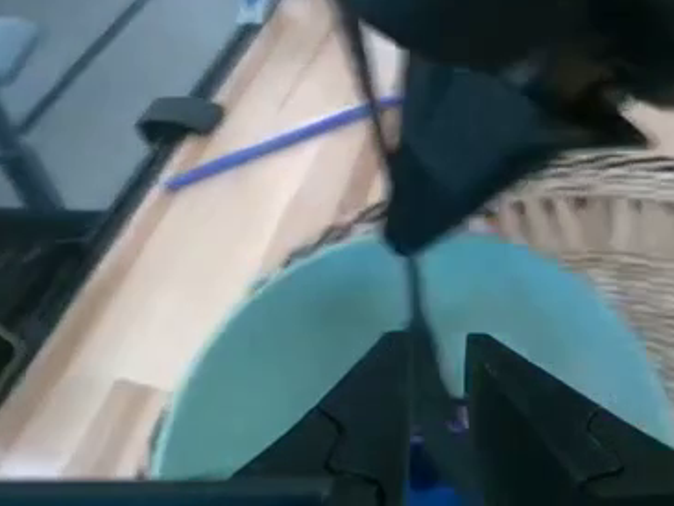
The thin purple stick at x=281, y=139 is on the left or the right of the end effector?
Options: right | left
left
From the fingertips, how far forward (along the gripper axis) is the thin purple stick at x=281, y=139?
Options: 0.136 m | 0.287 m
0.287 m
